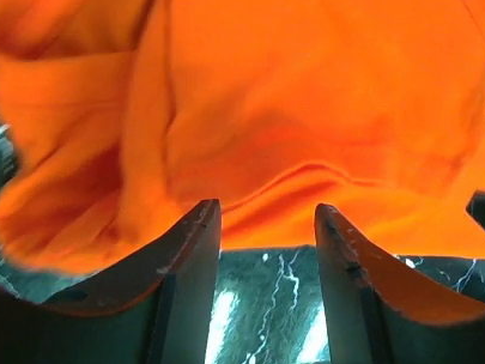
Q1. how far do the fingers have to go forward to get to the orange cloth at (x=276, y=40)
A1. 0.069 m

